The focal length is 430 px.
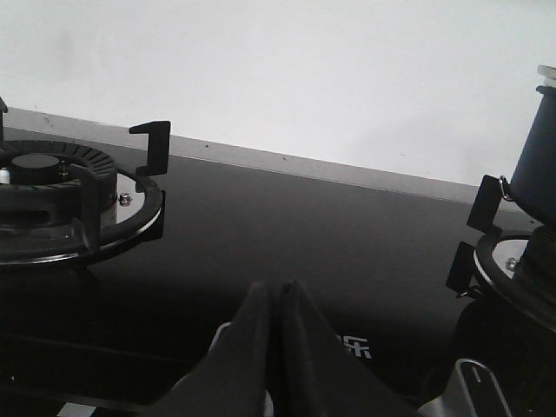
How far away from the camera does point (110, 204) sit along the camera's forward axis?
12.89 inches

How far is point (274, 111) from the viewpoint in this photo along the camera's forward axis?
0.56 m

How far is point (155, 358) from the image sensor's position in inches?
8.30

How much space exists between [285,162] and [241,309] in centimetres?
45.8

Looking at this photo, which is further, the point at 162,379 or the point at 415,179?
the point at 415,179

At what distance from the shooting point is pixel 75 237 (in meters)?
0.28

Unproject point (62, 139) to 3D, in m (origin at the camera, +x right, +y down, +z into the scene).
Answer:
(-0.244, -0.058, 0.488)

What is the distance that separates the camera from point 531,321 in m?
0.29

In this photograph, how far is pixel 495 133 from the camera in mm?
560

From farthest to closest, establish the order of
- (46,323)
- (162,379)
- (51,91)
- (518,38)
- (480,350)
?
(51,91)
(518,38)
(480,350)
(46,323)
(162,379)

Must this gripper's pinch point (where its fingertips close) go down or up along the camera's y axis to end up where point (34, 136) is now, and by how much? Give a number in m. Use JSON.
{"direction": "up", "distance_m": 0.093}

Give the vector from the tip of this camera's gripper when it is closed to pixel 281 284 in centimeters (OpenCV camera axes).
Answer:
(0.2, 3.0, 17.4)

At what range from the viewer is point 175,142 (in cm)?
54.9

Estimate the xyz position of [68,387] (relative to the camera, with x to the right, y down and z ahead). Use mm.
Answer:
(-92, 85, 188)

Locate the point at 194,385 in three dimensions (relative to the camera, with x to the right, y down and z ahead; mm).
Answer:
(-13, 30, 67)

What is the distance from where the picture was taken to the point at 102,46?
21.06 inches

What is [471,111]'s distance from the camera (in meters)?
0.55

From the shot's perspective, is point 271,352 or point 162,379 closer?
point 271,352

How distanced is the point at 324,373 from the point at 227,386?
16mm

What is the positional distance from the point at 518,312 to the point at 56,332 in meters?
0.29

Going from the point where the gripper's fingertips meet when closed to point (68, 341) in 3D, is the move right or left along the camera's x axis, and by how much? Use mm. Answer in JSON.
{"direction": "left", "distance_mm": 103}

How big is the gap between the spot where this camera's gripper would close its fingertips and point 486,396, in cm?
10.1

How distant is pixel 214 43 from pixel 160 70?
7.8cm

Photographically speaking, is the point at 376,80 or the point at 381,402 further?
the point at 376,80

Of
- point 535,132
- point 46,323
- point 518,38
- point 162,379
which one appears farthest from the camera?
point 518,38

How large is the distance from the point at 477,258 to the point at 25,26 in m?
0.56

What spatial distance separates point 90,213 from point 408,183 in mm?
397
